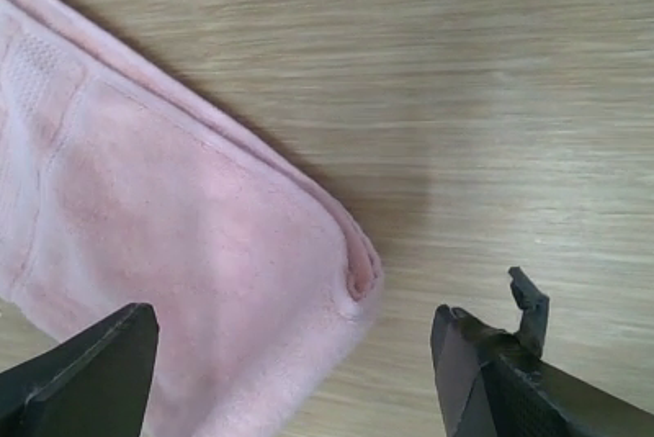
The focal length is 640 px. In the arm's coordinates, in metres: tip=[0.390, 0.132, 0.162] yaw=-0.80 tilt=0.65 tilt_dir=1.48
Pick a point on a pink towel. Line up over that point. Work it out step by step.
Pink towel: at (41, 149)
Where the gripper would land: (449, 161)
Offset right in the picture ≈ -0.211 m
Offset up in the picture ≈ -0.015 m
Picture right, in the arm's axes = (cos(yaw), sin(yaw)) = (cos(-0.80), sin(-0.80)) = (0.697, -0.717)
Picture up, in the arm's axes = (-sin(yaw), cos(yaw)) = (0.717, 0.697)
Move = offset right · picture right + offset up · picture up = -0.211 · (0.697, -0.717) + (-0.015) · (0.717, 0.697) = (-0.158, 0.141) m
Goal = tip + move = (0.390, 0.132) + (-0.158, 0.141) = (0.232, 0.273) m
Distance to move = √((-0.158)² + 0.141²) = 0.212 m
Lined up before moving (within 0.02 m)? 0.212 ≥ 0.02, so no
